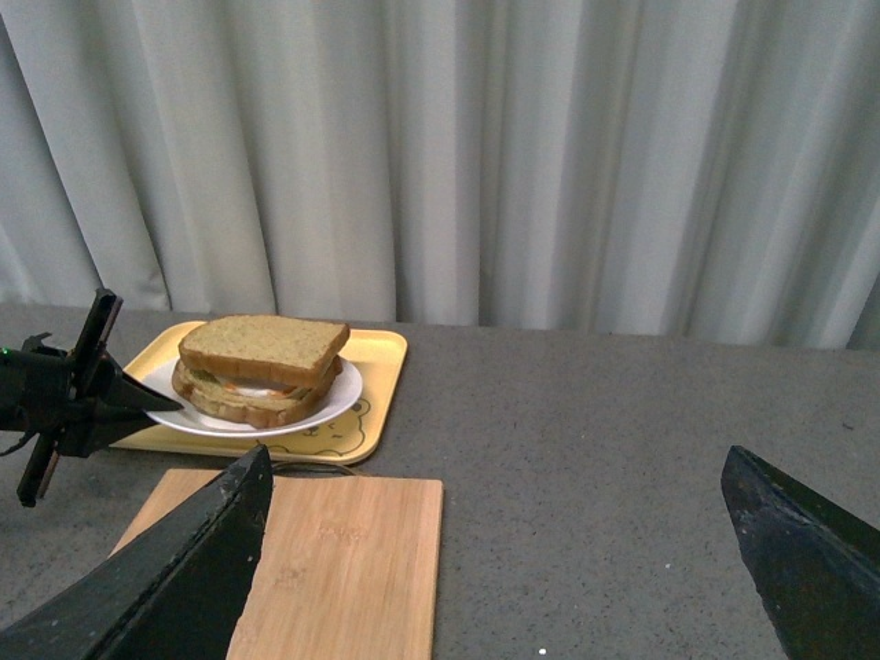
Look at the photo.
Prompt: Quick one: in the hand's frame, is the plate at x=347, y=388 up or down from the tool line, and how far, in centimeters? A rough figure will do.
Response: The gripper should go 24 cm down.

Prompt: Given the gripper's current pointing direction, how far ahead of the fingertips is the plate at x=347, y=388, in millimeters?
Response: 362 mm ahead.

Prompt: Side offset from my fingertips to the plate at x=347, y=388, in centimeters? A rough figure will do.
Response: Probably 10 cm to the left.

